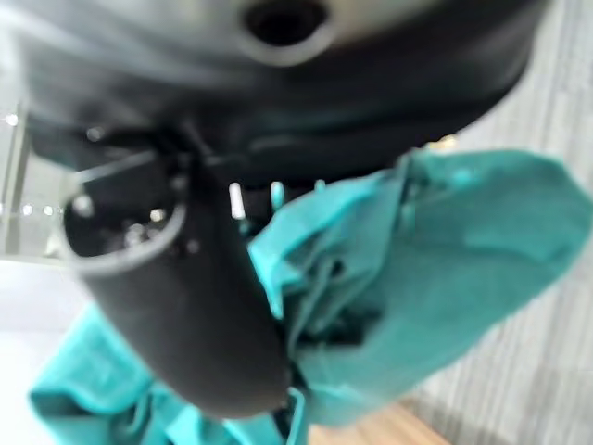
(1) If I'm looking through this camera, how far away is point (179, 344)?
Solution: 6.9 centimetres
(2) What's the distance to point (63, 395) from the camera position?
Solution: 10.3 centimetres
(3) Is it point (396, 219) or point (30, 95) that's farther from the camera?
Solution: point (396, 219)
